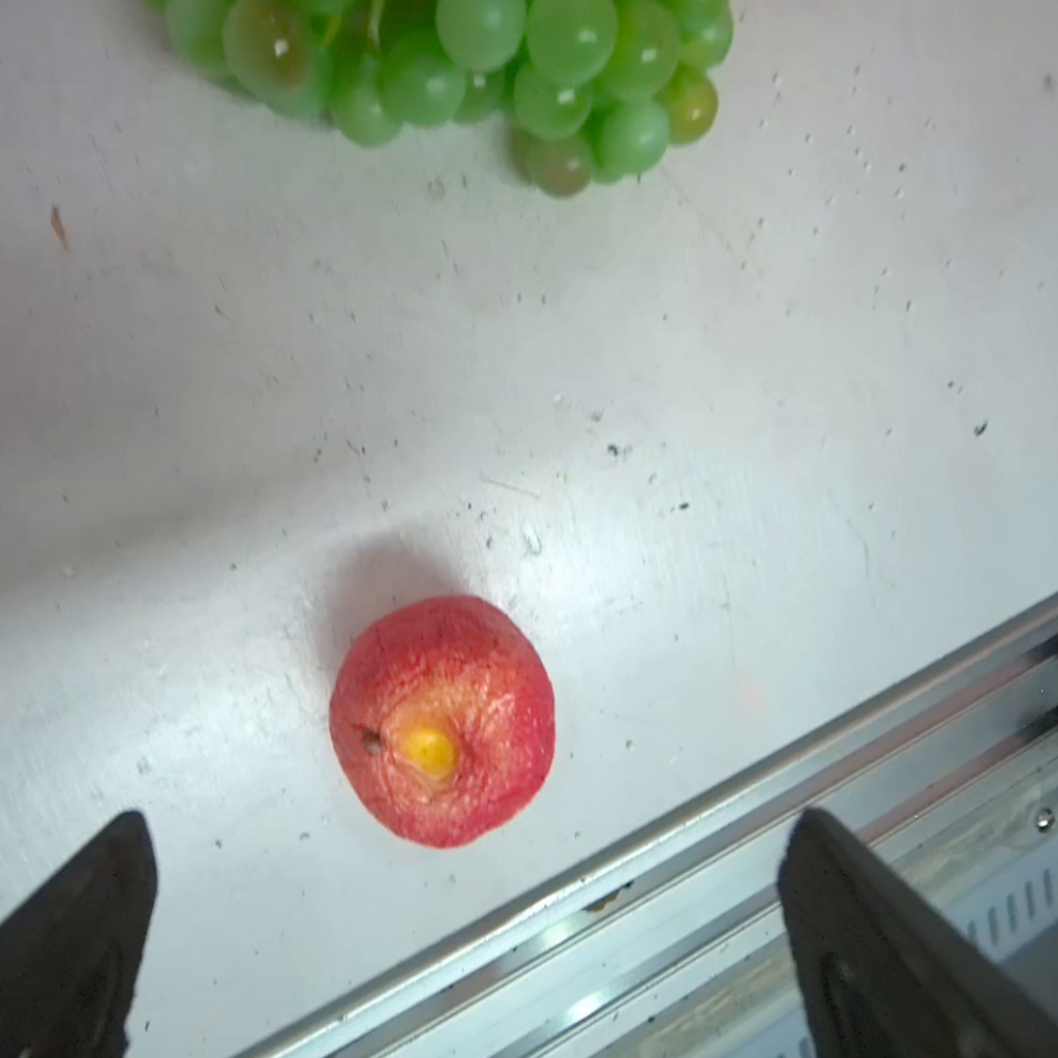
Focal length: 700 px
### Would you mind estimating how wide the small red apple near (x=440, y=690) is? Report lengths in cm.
Around 5.2 cm across.

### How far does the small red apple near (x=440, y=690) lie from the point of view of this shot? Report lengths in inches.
Looks like 6.3 in.

